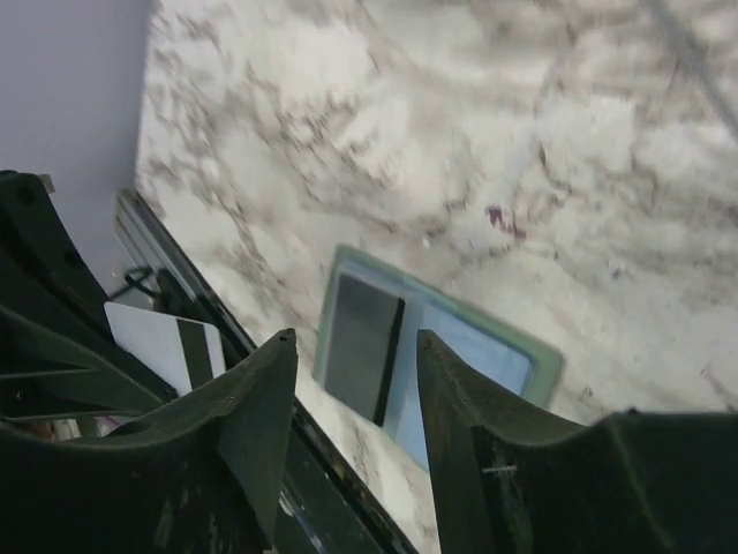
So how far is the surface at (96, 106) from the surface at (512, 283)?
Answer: 60.9 centimeters.
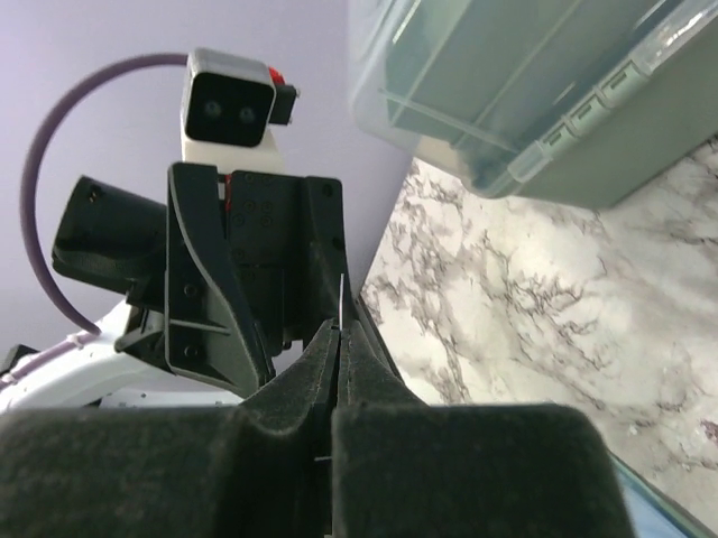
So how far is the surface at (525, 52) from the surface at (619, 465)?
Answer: 25.8 centimeters.
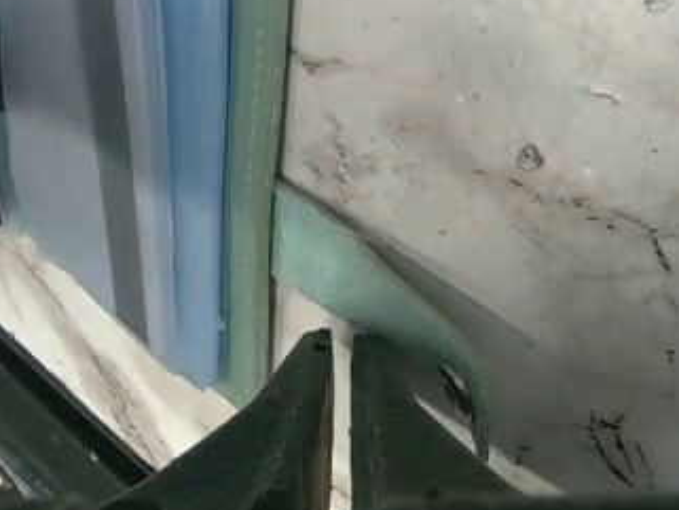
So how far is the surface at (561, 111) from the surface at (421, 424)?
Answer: 4.3 centimeters.
